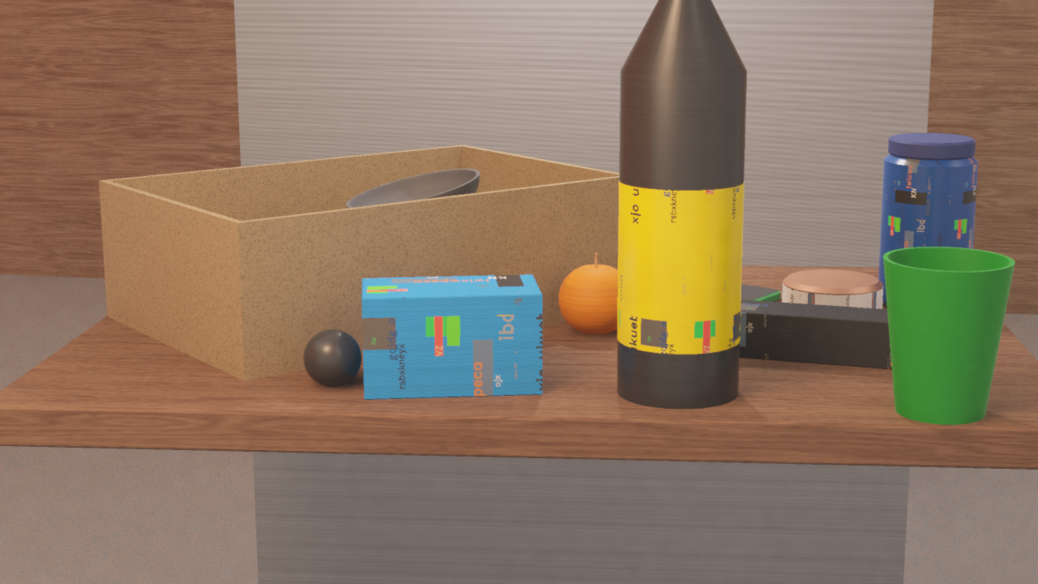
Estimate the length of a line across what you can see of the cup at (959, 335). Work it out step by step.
Physical size: about 7.2 cm
Edge pixels: (890, 335), (1000, 335)
Size in the image = 1000 - 890 = 110 px
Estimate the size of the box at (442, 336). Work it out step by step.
Physical size: about 12.8 cm
Edge pixels: (362, 339), (541, 334)
Size in the image = sqrt((541 - 362)^2 + (339 - 334)^2) = 179 px
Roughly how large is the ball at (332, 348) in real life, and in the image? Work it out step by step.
Physical size: about 4.2 cm
Edge pixels: (332, 328), (332, 386)
Size in the image = 386 - 328 = 58 px
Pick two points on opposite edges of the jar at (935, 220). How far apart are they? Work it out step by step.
Physical size: about 7.9 cm
Edge pixels: (881, 218), (974, 222)
Size in the image = sqrt((974 - 881)^2 + (222 - 218)^2) = 93 px
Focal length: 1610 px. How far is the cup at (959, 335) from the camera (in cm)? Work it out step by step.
Distance = focal length * physical size / size in the image = 1610 * 7.2 / 110 = 105.4 cm
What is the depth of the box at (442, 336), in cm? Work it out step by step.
Distance = focal length * physical size / size in the image = 1610 * 12.8 / 179 = 115.1 cm
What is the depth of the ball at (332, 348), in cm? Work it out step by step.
Distance = focal length * physical size / size in the image = 1610 * 4.2 / 58 = 116.6 cm
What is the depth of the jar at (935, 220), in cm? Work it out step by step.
Distance = focal length * physical size / size in the image = 1610 * 7.9 / 93 = 136.8 cm
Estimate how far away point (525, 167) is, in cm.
151.3
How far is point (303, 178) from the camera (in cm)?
149.3
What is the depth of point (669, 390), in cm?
112.6
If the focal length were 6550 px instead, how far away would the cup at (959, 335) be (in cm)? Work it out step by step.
Distance = focal length * physical size / size in the image = 6550 * 7.2 / 110 = 428.7 cm
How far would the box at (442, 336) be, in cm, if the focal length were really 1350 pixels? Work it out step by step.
Distance = focal length * physical size / size in the image = 1350 * 12.8 / 179 = 96.5 cm
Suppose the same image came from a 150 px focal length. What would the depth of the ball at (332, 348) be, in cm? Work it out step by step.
Distance = focal length * physical size / size in the image = 150 * 4.2 / 58 = 10.9 cm
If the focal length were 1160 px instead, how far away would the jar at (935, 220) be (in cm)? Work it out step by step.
Distance = focal length * physical size / size in the image = 1160 * 7.9 / 93 = 98.5 cm
